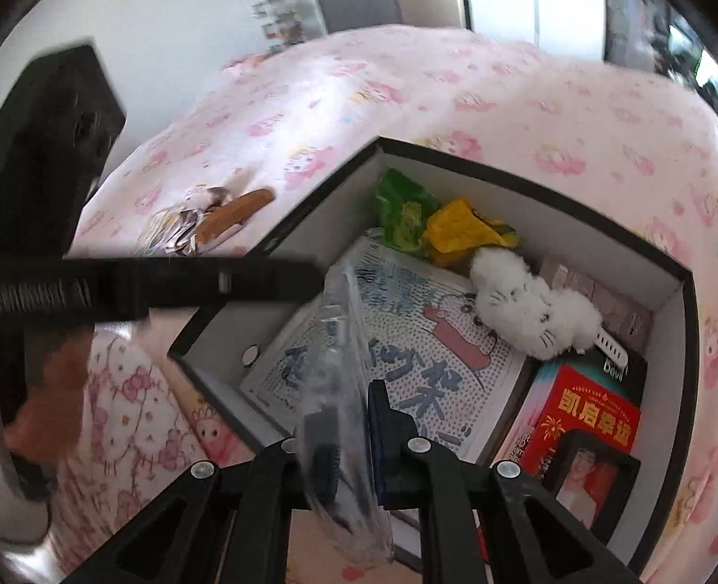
Question: distance the point at x=567, y=291 and the point at x=412, y=278
(Unit: mm) Number only.
Answer: 119

Question: distance camera the point at x=229, y=366
(Unit: mm) Number only.
Answer: 201

Question: Depth reading at the point at x=567, y=291 (mm)? Number only.
Answer: 164

Question: Depth estimate for the point at x=412, y=278, please. (Unit: mm) Number only.
Answer: 228

